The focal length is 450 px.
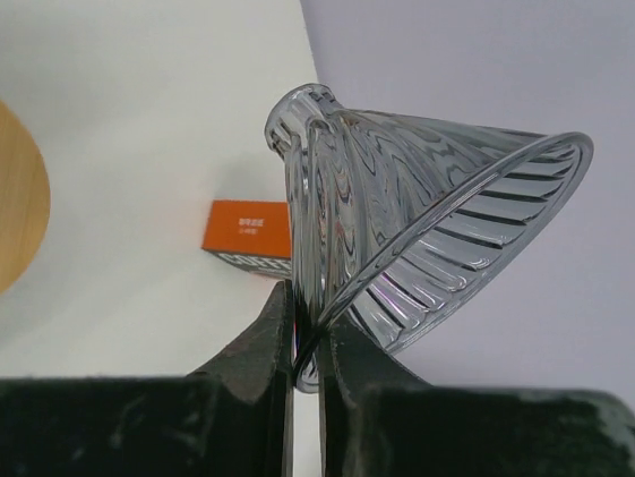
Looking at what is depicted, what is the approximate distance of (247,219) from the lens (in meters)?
0.437

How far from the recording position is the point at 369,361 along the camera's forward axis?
3.24 inches

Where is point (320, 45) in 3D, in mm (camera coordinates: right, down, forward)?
(5, -274, 624)

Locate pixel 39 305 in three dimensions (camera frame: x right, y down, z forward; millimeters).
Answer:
(-209, 50, 332)

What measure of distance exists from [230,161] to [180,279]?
5.66 inches

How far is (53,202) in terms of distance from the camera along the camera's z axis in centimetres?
34.1

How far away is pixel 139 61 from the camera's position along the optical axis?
40.2 cm

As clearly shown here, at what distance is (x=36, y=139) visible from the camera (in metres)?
0.330

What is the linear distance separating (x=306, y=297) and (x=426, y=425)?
0.092 m

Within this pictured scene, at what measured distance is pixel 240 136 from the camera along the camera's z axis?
511mm

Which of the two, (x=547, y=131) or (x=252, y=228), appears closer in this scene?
(x=252, y=228)

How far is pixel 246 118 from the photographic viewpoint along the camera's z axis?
1.700ft

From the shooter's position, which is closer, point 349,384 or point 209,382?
point 209,382

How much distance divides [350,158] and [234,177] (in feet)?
1.281

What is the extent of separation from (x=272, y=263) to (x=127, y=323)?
5.53 inches

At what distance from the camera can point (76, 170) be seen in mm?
355

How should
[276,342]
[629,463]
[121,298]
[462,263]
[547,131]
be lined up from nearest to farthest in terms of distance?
[629,463]
[276,342]
[462,263]
[121,298]
[547,131]

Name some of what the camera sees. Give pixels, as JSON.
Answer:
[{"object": "clear ribbed glass dripper", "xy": [412, 227]}]
